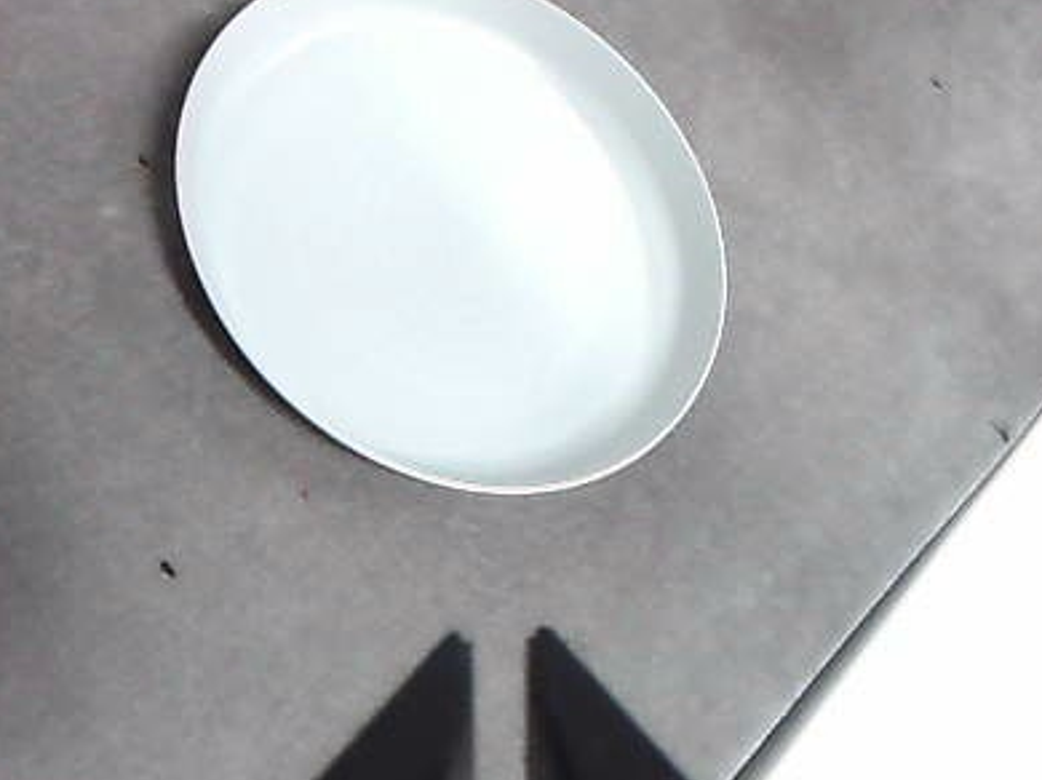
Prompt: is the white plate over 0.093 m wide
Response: Yes

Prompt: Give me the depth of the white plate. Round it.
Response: 0.40 m

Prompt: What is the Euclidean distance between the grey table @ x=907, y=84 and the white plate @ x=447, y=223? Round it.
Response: 0.25 m

